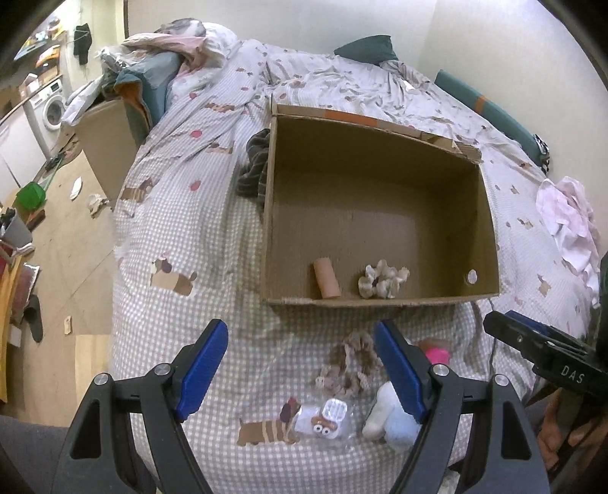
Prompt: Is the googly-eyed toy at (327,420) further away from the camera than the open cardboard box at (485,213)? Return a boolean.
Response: False

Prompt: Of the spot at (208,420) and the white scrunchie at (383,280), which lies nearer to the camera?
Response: The spot at (208,420).

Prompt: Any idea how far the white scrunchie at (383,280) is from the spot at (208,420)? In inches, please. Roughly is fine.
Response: It comes to 10 in.

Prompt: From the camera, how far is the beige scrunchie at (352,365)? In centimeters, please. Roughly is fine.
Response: 22 cm.

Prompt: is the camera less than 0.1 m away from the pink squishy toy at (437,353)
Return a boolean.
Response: False

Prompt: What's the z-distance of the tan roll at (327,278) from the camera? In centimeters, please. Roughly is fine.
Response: About 27 cm from the camera.

